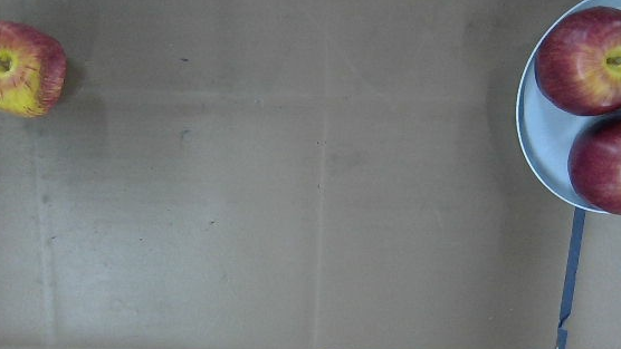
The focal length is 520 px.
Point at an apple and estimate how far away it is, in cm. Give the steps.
Pixel: (16, 64)
Edge pixels: (3, 110), (24, 25)
Size in pixels = sqrt((24 - 3)**2 + (110 - 25)**2) = 88 px
Real size ~ 6.6 cm
Depth = focal length * real size / size in pixels = 520 * 6.6 / 88 = 39.0 cm
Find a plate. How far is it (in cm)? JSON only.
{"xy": [547, 129], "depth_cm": 43.8}
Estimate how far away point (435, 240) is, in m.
0.47
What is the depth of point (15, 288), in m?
0.48
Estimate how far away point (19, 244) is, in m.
0.47
